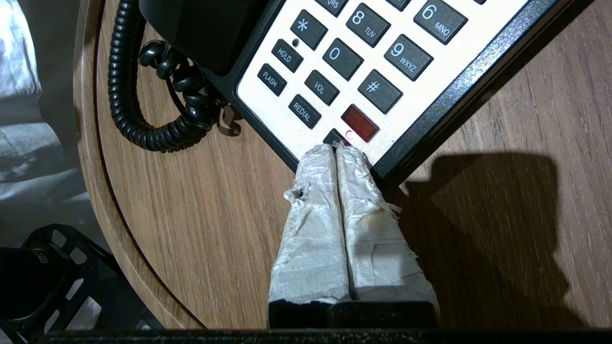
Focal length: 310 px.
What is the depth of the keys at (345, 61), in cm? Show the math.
Actual size ≈ 1.5 cm
Edge pixels: (328, 47), (356, 70)
Apparent size = √((356 − 328)² + (70 − 47)²) = 36 px
Depth = focal length × actual size ÷ apparent size = 310 × 1.5 ÷ 36 = 12.9 cm
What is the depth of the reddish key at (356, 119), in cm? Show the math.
Actual size ≈ 1.5 cm
Edge pixels: (346, 110), (373, 136)
Apparent size = √((373 − 346)² + (136 − 110)²) = 37 px
Depth = focal length × actual size ÷ apparent size = 310 × 1.5 ÷ 37 = 12.6 cm
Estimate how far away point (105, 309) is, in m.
0.400
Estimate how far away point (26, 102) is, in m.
0.375
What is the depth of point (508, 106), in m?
0.130
